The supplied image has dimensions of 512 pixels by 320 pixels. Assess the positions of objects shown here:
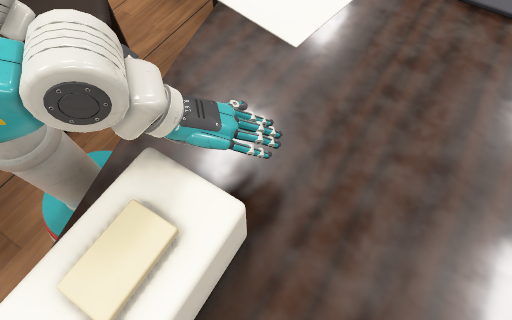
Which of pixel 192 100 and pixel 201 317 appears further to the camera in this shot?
pixel 201 317

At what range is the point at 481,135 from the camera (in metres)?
0.41

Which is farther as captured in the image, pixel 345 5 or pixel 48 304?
pixel 345 5

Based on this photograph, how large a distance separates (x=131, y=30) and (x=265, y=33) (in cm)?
140.8

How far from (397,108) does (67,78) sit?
16.62 inches

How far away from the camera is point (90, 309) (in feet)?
0.65

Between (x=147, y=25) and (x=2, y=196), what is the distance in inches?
43.43

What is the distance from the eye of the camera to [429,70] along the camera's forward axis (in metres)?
0.47

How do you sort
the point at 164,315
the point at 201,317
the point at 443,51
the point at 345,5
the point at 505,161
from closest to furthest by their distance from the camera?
the point at 164,315, the point at 201,317, the point at 505,161, the point at 443,51, the point at 345,5

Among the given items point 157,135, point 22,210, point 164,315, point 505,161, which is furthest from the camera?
point 22,210

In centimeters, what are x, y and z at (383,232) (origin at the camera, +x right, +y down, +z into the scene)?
(15.4, 8.8, 34.8)

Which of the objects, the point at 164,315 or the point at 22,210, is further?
the point at 22,210

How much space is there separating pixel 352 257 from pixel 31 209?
4.181 feet

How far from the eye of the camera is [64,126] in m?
0.19

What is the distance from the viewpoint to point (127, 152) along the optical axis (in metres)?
0.39

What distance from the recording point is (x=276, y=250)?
13.23 inches

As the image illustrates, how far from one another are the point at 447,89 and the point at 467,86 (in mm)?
35

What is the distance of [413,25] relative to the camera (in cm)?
52.4

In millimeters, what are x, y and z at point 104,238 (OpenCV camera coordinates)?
(-116, 60, 220)

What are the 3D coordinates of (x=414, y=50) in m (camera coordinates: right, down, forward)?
(0.272, -0.188, 0.494)

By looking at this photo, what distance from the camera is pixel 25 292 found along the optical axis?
8.38 inches

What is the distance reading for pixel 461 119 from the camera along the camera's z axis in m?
0.43

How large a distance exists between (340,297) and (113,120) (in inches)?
11.21
